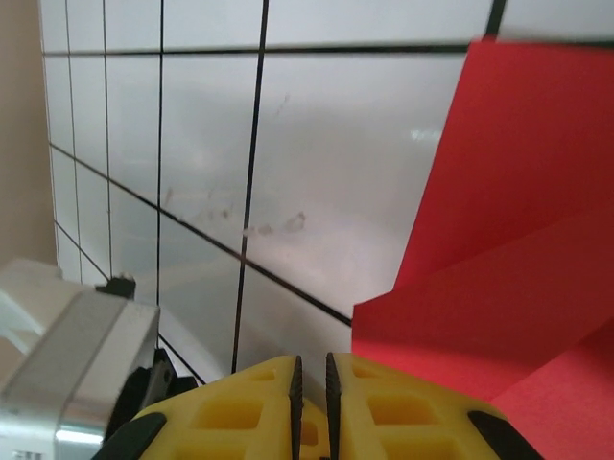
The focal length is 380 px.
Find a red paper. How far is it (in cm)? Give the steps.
Position in the image: (525, 157)
Endpoints: (439, 149), (602, 200)
Size in pixels = sqrt((602 - 439)^2 + (200 - 149)^2) = 171 px
Real size: about 4.3 cm
Depth = focal length * real size / size in pixels = 380 * 4.3 / 171 = 9.6 cm
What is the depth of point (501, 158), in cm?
10.3
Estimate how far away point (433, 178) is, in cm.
11.8
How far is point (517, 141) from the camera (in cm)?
9.9
